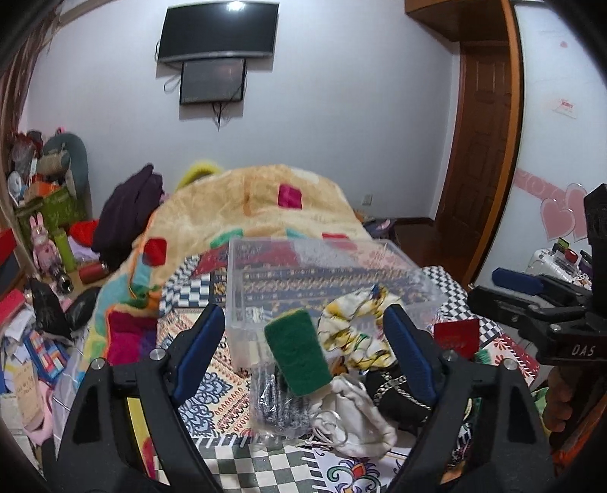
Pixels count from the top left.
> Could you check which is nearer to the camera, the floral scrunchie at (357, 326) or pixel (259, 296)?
The floral scrunchie at (357, 326) is closest.
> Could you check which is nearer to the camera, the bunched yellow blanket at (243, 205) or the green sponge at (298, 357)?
The green sponge is closest.
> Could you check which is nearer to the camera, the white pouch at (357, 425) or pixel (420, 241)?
The white pouch at (357, 425) is closest.
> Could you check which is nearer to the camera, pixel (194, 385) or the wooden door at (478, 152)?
Pixel (194, 385) is closest.
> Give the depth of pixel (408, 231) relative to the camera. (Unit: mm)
The depth is 2083 millimeters.
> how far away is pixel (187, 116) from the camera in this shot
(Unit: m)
1.191 meters or so.
